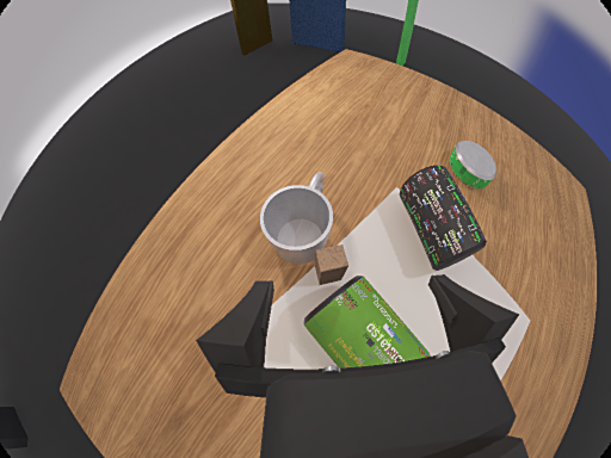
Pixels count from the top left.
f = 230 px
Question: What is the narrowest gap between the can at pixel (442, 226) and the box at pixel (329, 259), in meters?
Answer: 0.099

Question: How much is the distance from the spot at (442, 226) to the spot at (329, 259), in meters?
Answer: 0.126

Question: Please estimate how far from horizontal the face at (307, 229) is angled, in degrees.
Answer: 0

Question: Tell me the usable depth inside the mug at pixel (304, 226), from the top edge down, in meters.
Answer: 0.061

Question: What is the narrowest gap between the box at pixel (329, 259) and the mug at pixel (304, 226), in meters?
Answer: 0.005

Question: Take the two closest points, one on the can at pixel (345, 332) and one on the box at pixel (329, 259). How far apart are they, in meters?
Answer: 0.011

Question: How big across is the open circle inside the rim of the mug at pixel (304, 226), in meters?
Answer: 0.065

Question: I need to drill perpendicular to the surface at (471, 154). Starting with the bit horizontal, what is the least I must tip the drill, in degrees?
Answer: 90

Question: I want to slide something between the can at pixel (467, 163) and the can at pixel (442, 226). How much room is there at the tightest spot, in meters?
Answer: 0.066

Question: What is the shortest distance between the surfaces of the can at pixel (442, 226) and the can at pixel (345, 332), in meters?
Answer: 0.073

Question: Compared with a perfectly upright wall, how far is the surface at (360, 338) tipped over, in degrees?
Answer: 78

